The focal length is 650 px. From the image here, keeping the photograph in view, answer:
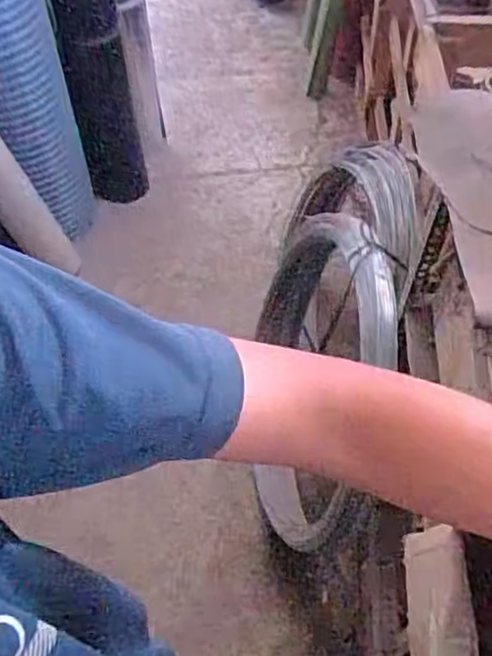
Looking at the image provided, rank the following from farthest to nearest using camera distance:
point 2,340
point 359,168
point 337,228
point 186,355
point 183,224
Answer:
point 183,224, point 359,168, point 337,228, point 186,355, point 2,340

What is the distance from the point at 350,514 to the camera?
1.309m

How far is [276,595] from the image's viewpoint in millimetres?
1376

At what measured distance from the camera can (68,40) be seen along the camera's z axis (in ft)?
5.886

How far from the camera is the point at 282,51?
242.2cm

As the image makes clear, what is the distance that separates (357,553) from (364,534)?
0.155 feet

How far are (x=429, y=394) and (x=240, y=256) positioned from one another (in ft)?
5.635

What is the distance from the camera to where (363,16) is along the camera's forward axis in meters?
2.140

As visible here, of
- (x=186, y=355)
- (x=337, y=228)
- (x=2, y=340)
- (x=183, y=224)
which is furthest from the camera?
(x=183, y=224)

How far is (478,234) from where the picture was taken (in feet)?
2.106

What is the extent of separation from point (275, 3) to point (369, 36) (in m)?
0.708

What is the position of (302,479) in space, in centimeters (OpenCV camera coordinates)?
(12.1, 32.3, 136.3)

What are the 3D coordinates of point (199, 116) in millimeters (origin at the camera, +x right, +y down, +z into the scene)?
(-167, -772, 2397)

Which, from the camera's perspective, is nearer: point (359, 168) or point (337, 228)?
point (337, 228)

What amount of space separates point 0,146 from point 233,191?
848mm

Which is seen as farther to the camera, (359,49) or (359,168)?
(359,49)

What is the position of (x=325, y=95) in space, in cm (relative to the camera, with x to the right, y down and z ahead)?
(28.5, -82.8, 231.3)

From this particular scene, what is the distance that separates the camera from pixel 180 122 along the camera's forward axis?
2.402m

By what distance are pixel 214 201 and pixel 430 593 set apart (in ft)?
5.773

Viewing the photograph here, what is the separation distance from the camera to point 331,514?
52.15 inches

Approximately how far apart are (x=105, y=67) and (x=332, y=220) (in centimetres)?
93.2

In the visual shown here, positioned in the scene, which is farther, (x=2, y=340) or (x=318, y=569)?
(x=318, y=569)

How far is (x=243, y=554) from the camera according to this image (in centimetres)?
143.2
